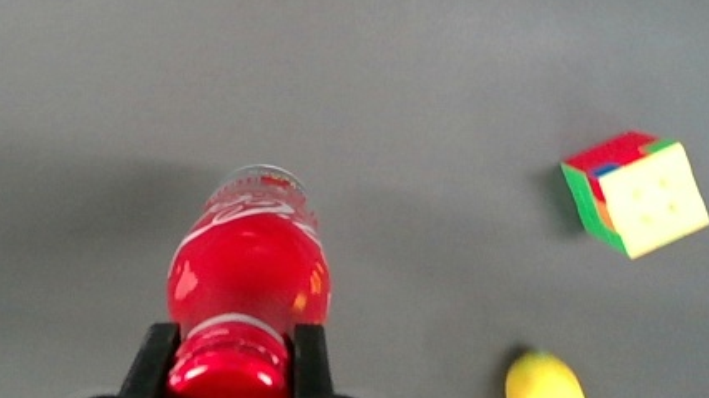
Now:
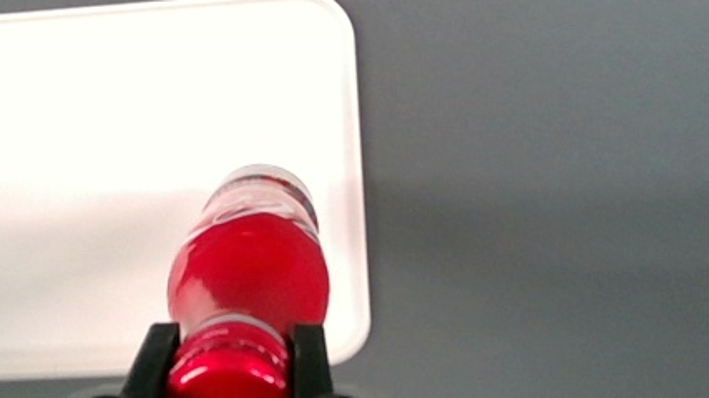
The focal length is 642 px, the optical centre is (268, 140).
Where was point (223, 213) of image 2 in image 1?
moved
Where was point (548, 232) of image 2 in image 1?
[80, 331]
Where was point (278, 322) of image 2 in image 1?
moved
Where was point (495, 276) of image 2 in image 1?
[22, 366]
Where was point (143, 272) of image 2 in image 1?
out of view
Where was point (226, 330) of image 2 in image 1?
moved
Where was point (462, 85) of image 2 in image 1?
[1, 167]
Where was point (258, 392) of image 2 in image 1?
moved
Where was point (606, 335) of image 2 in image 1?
out of view
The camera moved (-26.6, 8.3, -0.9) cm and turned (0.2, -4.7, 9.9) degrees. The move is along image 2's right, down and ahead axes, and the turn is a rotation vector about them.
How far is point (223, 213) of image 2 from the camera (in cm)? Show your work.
Same point in image 1: it moved, so can't triangulate
Estimated depth ≈ 20.9 cm
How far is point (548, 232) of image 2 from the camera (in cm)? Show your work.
Same point in image 1: (80, 331)
Lens distortion: small
With the camera's turn undone = (80, 331) rotated by (-0.2, 4.7, -9.9) degrees = (170, 354)
Shift in x = 170 − 548 = -378 px
Pixels from centre = 170 − 268 = -98 px
Depth = (focal length × move right − pixels from centre × move ahead) ÷ shift = (642 × (-26.6) − (-98) × (-0.9)) ÷ (-378) = (-17077.2 − 88.2) ÷ (-378) = -17165.4 ÷ (-378) = 45.4 cm
